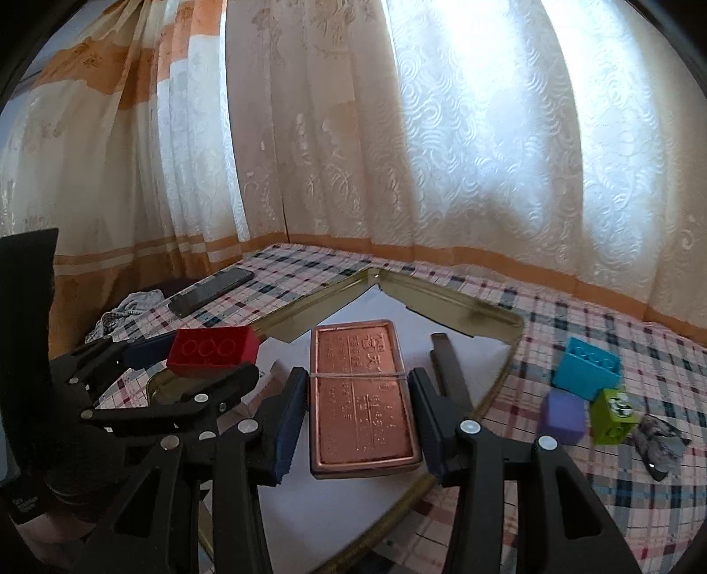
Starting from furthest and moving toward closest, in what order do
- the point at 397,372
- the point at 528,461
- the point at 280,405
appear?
the point at 397,372 → the point at 280,405 → the point at 528,461

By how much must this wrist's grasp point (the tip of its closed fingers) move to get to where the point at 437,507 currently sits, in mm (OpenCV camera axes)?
(50, 93, 2)

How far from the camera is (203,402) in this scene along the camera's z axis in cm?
10.3

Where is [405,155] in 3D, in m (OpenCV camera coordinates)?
(0.074, -0.224, 0.361)

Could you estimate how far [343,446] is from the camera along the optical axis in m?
0.091

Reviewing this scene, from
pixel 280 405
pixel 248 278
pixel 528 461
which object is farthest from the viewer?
pixel 248 278

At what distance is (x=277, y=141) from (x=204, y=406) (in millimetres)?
556

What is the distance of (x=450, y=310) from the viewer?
280mm

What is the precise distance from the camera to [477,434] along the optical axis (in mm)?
69

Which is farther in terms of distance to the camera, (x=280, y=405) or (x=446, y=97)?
(x=446, y=97)

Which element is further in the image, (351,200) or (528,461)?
(351,200)

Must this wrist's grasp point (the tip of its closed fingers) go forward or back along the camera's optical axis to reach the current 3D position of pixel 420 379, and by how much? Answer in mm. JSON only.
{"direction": "back", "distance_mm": 27}

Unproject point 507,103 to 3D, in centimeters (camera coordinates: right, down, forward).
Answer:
(20.8, -27.6, 25.3)

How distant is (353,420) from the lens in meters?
0.098

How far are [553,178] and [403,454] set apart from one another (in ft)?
1.212

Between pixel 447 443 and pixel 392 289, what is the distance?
270mm

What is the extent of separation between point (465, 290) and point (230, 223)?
63.3 cm

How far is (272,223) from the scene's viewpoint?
0.611 metres

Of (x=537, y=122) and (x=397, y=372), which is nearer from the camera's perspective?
(x=397, y=372)

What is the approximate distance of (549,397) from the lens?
0.564 ft

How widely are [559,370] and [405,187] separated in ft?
1.117

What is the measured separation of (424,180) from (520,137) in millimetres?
163

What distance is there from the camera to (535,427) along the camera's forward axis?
0.553 feet

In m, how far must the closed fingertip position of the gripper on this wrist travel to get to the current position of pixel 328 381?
0.023

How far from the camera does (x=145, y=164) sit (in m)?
0.789

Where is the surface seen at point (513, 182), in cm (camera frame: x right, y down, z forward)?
(22.5, -17.5, 31.4)

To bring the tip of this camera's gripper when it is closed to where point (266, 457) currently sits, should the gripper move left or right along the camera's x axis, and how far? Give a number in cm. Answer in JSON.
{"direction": "left", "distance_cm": 2.7}
